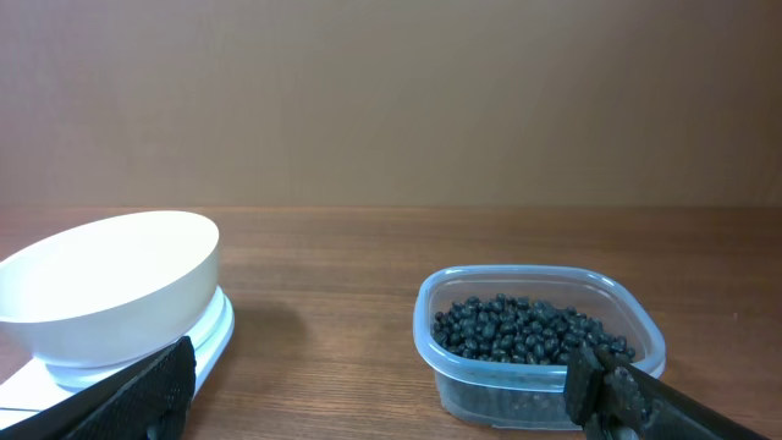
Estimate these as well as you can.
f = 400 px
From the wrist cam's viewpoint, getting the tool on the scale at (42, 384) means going down.
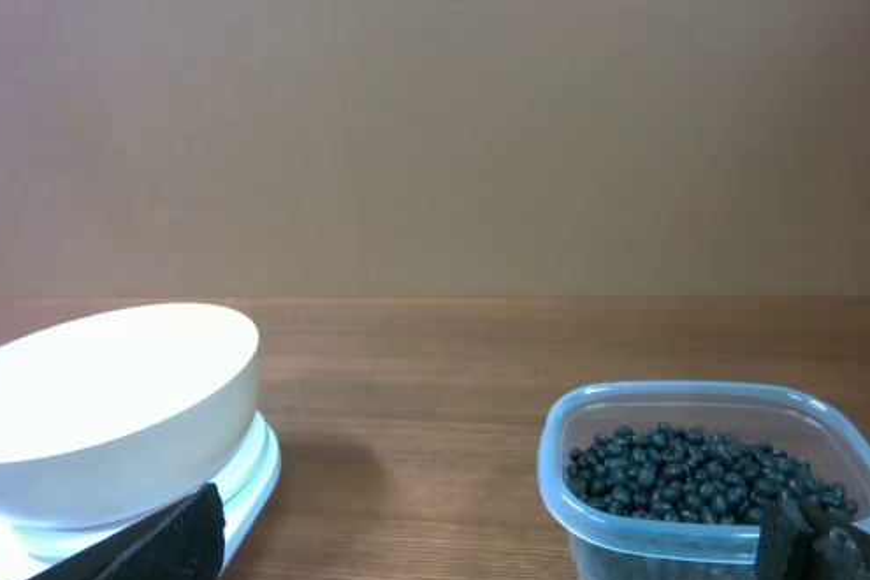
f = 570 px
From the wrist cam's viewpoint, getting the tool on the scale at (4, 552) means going down.
